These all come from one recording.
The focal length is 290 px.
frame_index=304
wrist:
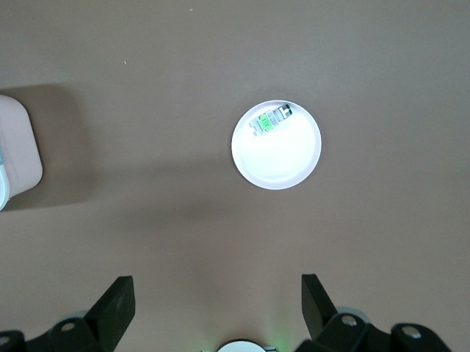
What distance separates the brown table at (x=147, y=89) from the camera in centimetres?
57.8cm

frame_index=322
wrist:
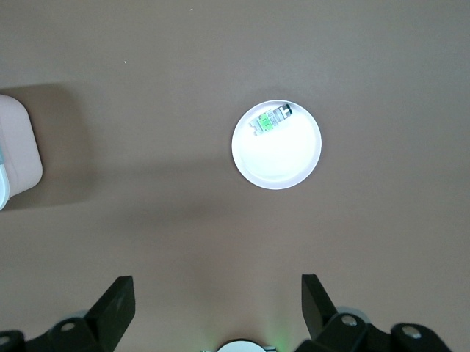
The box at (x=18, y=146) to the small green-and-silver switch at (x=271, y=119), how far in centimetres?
48.6cm

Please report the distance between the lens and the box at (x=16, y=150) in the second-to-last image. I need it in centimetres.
52.8cm

